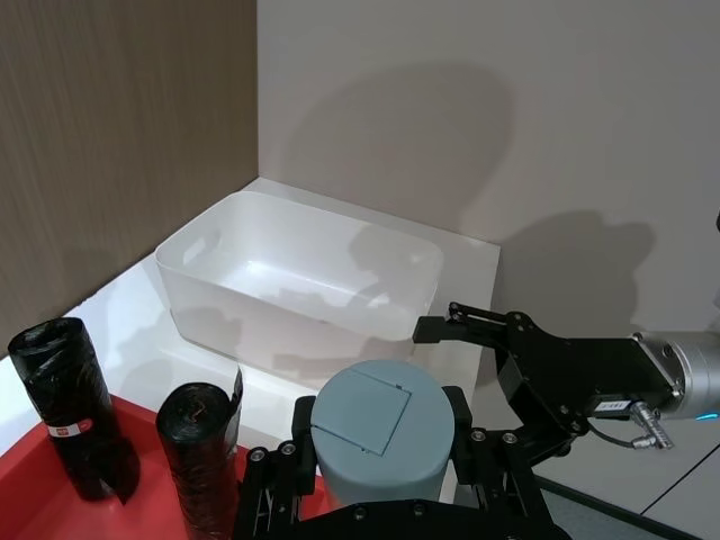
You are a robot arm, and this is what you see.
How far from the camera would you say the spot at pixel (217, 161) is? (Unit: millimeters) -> 749 millimeters
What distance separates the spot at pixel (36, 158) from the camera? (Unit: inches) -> 17.8 inches
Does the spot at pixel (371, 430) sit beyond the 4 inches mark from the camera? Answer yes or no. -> yes
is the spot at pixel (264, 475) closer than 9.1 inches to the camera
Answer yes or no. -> yes
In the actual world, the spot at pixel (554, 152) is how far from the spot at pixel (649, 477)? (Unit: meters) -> 0.790 meters
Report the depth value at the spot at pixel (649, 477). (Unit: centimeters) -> 97.3 centimeters
